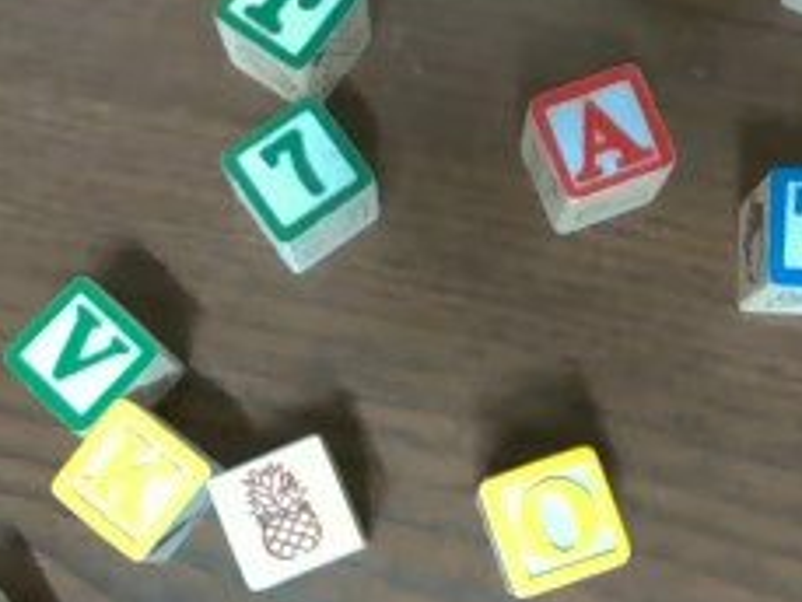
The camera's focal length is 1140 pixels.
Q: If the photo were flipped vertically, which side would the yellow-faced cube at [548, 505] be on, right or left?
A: right
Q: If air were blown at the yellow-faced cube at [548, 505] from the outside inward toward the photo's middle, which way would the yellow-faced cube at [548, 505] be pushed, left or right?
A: left
